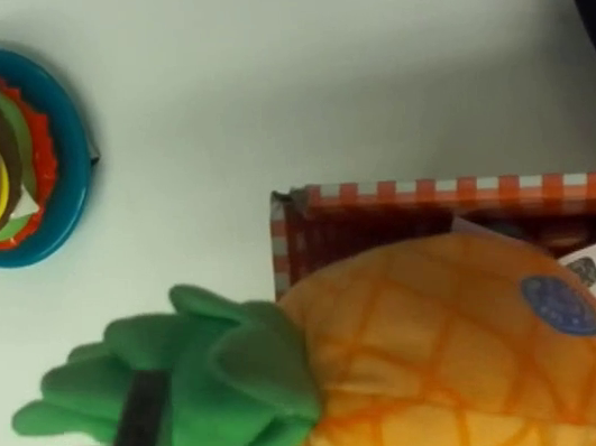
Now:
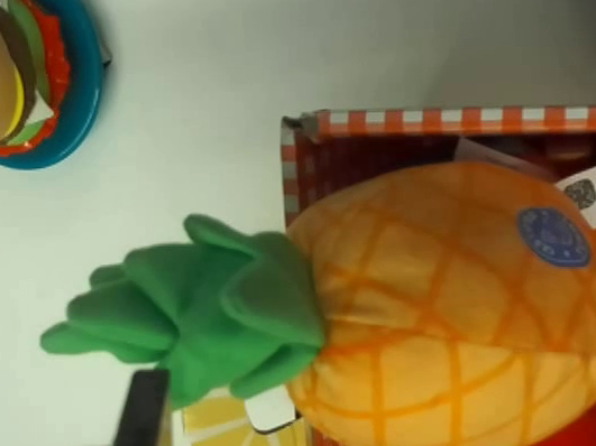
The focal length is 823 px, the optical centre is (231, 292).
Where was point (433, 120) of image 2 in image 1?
[427, 190]
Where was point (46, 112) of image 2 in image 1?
[32, 207]
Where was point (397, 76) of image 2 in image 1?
[386, 166]
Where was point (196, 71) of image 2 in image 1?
[184, 166]
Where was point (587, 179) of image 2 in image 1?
[588, 257]
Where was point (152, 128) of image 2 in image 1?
[139, 224]
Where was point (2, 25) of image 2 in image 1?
out of view
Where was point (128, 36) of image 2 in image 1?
[117, 136]
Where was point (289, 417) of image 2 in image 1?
out of view
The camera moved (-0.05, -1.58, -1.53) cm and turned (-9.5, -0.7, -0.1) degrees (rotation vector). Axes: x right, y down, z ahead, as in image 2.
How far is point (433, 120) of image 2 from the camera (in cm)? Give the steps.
Match in image 1: (427, 190)
Lens distortion: small
Without the rotation = (427, 190) rotated by (9.5, 0.7, 0.1) degrees = (445, 47)
Disparity in y = 47 - 120 = -73 px
Pixels from centre = 47 - 292 = -245 px
Depth = (focal length · move down - pixels from centre · move ahead) / disparity = (823 · (-1.58) - (-245) · (-1.53)) / (-73) = (-1300.34 - 374.85) / (-73) = -1675.19 / (-73) = 22.9 cm
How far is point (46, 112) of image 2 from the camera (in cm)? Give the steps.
Match in image 1: (32, 207)
Lens distortion: small
Without the rotation = (32, 207) rotated by (9.5, 0.7, 0.1) degrees = (37, 65)
Disparity in y = 65 - 112 = -47 px
Pixels from centre = 65 - 292 = -227 px
Depth = (focal length · move down - pixels from centre · move ahead) / disparity = (823 · (-1.58) - (-227) · (-1.53)) / (-47) = (-1300.34 - 347.31) / (-47) = -1647.65 / (-47) = 35.1 cm
